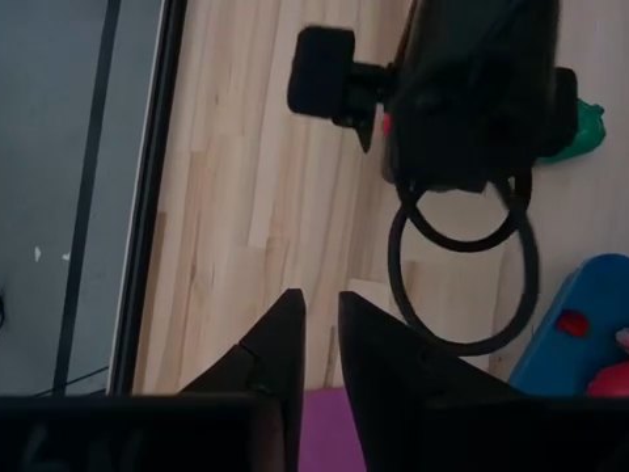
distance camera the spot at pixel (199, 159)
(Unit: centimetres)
It's about 50.3cm away.

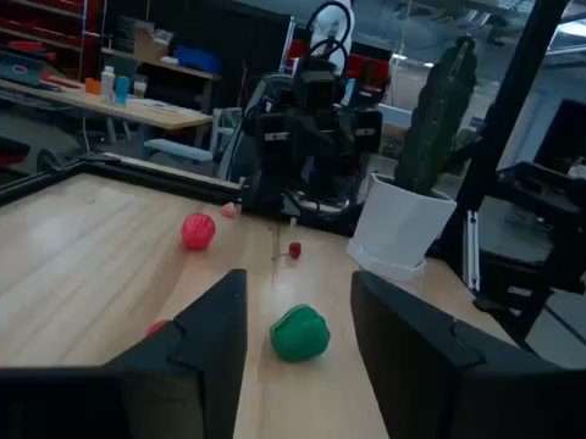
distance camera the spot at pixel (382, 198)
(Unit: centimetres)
It's about 63.3cm away.

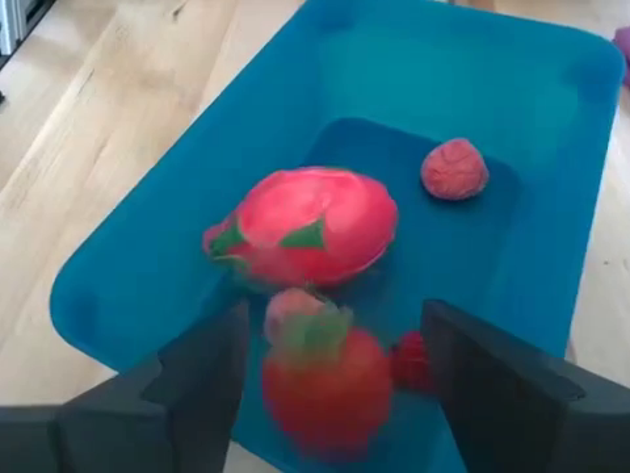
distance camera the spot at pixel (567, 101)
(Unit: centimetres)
It's about 18.1cm away.

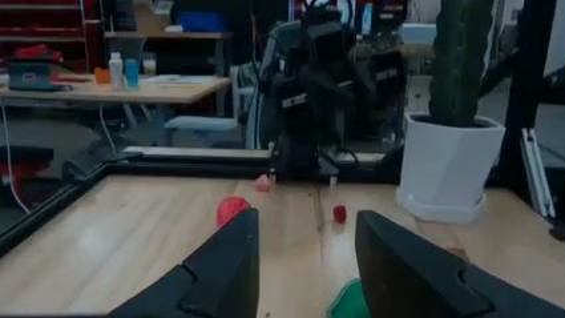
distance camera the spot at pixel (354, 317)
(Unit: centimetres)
It's about 38.4cm away.

